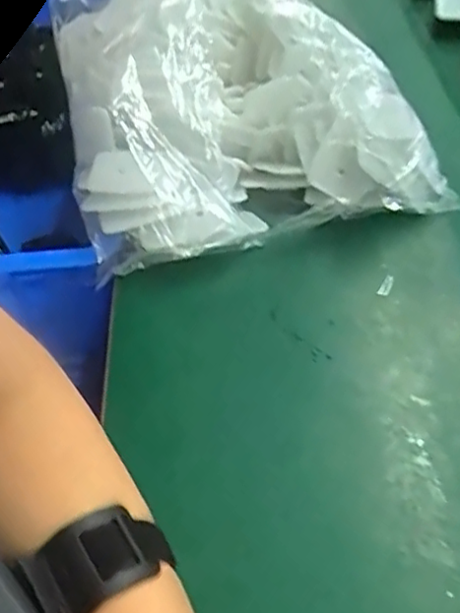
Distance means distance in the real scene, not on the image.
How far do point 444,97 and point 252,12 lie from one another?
0.586 feet

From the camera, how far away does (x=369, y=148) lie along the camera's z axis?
1.465ft

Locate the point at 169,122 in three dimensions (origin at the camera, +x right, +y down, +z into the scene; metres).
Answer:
(-0.044, -0.132, 0.485)

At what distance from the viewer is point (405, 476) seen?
0.349 meters

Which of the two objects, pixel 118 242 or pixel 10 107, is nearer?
pixel 118 242

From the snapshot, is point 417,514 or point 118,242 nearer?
point 417,514

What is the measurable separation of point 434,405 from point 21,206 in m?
0.513

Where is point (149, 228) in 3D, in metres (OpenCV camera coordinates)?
(-0.055, -0.053, 0.451)

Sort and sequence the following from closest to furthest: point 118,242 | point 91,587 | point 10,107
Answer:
point 91,587 < point 118,242 < point 10,107

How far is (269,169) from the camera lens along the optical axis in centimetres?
50.6

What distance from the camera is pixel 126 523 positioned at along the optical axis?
0.883 feet

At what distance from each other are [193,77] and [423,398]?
0.279m

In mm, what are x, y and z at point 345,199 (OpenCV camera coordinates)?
(80, -74, 471)

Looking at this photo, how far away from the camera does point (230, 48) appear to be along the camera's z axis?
538 mm

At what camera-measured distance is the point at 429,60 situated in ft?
2.093

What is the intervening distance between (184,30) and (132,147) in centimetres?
10.0

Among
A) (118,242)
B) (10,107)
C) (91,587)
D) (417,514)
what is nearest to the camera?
(91,587)

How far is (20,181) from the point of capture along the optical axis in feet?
2.392

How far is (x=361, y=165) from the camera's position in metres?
0.460

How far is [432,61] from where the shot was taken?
0.634 m

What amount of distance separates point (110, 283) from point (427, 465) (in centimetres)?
24.4

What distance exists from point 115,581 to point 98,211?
284 millimetres
